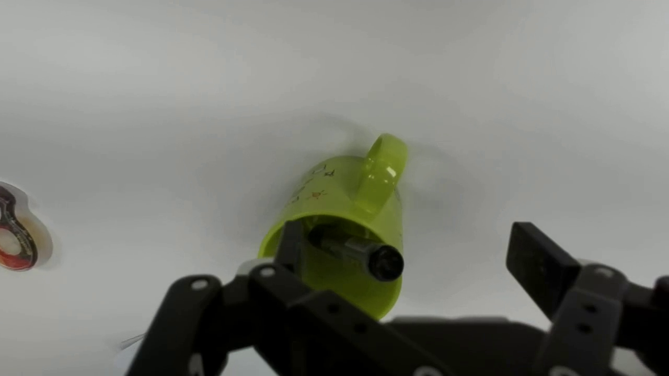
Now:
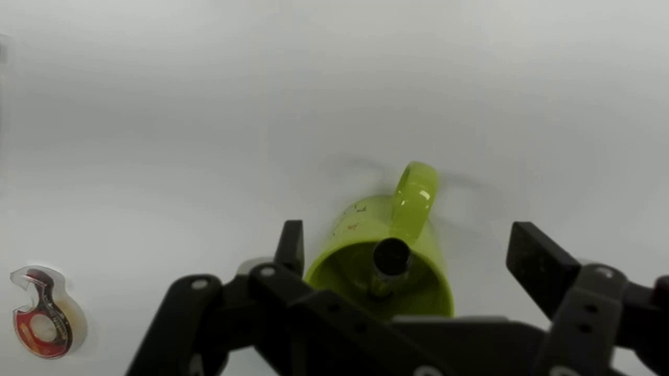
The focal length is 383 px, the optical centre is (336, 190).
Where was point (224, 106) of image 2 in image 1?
[197, 42]
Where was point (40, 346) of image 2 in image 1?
[5, 258]
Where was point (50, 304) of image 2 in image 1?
[13, 220]
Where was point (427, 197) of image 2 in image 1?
[393, 174]
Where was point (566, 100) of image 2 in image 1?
[548, 86]
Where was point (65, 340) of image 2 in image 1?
[30, 256]
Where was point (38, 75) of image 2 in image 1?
out of view
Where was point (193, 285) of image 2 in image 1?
on the gripper
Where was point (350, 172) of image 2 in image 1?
[324, 129]
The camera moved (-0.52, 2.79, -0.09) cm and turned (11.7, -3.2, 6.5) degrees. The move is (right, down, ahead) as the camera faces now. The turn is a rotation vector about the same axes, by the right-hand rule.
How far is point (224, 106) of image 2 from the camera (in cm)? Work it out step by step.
Match in image 1: (197, 42)
Lens distortion: small
Corrected for the turn = (197, 42) rotated by (-11.7, 3.2, -6.5) degrees = (217, 142)
Shift in y = 142 - 106 = 36 px
Pixels from centre = 142 - 190 = -48 px
Depth = (focal length * move down - pixels from centre * move ahead) / shift = (383 * 2.79 - (-48) * (-0.09)) / 36 = (1068.57 - 4.32) / 36 = 1064.25 / 36 = 29.6 cm
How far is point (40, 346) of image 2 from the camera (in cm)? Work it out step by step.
Match in image 1: (5, 258)
Lens distortion: small
Corrected for the turn = (5, 258) rotated by (-11.7, 3.2, -6.5) degrees = (34, 375)
Shift in y = 375 - 346 = 29 px
Pixels from centre = 375 - 190 = 185 px
Depth = (focal length * move down - pixels from centre * move ahead) / shift = (383 * 2.79 - 185 * (-0.09)) / 29 = (1068.57 - (-16.65)) / 29 = 1085.22 / 29 = 37.4 cm
